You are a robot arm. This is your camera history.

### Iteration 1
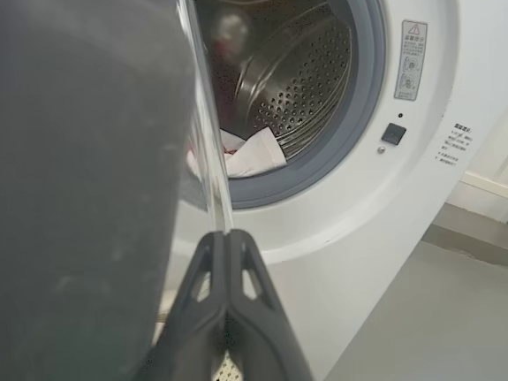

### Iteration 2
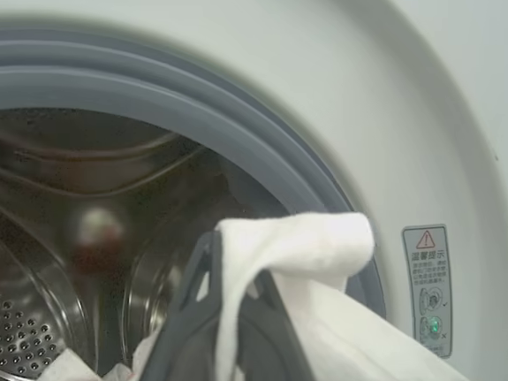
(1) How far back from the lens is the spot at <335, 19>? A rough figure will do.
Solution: 7 inches
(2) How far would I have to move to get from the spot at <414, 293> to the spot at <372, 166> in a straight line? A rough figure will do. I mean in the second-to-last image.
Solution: 30 inches
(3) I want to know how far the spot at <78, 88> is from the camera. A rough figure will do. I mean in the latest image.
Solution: 6 inches
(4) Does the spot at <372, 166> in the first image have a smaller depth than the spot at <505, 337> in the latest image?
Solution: No
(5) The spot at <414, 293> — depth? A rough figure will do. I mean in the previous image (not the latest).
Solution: 46 inches
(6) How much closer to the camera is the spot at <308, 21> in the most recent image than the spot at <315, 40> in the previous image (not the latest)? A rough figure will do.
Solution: 24 inches
